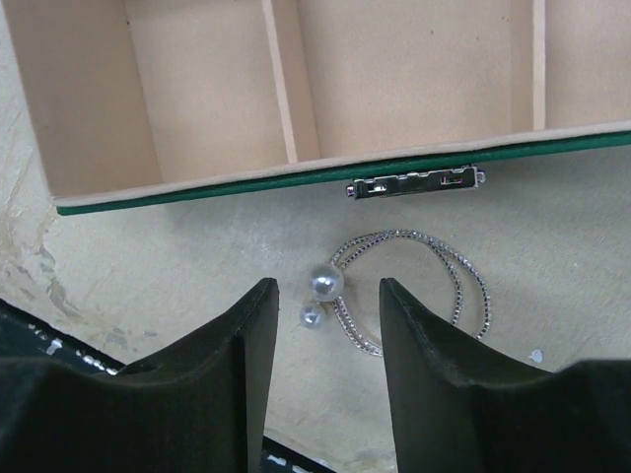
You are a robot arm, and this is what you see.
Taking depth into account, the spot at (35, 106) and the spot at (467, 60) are 141 millimetres apart.
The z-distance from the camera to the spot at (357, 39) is 157 millimetres.
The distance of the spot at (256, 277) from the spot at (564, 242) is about 127 millimetres.
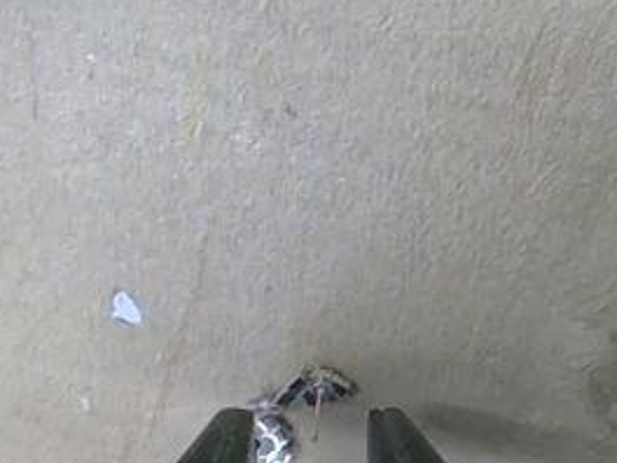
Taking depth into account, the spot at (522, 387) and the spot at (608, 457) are 17 millimetres apart.
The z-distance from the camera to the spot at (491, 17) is 130 millimetres.
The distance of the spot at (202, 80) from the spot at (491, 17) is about 41 millimetres.
